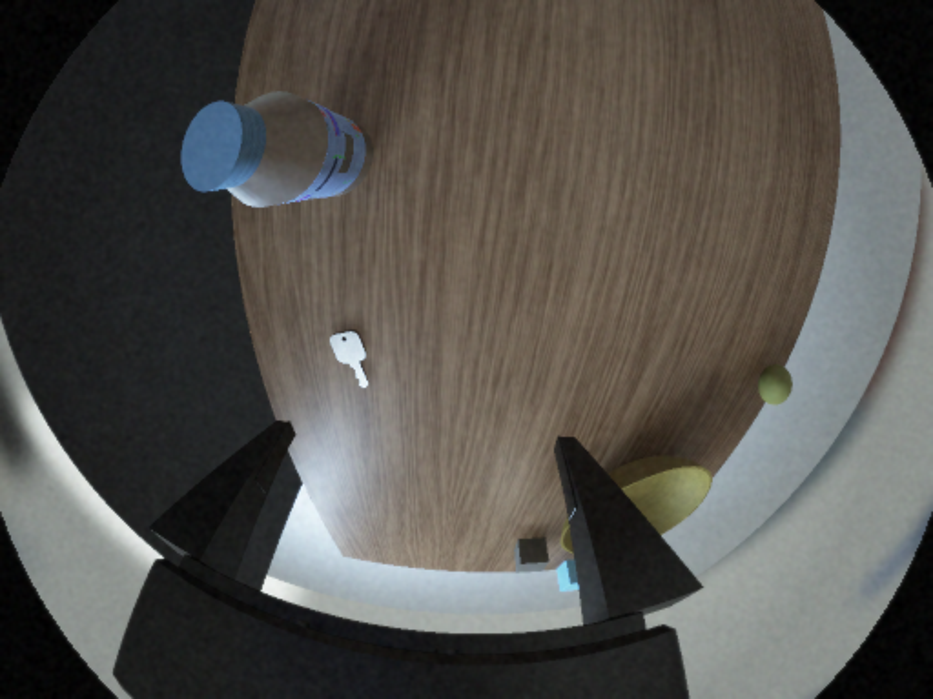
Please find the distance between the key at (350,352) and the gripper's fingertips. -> 120 millimeters
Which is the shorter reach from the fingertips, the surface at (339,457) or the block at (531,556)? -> the surface at (339,457)
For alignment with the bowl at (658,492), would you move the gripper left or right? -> right
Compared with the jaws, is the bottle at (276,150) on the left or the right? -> left
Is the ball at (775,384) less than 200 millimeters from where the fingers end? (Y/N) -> N
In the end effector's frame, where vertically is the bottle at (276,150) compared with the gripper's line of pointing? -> up: 107 millimeters
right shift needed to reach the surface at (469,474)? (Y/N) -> Y
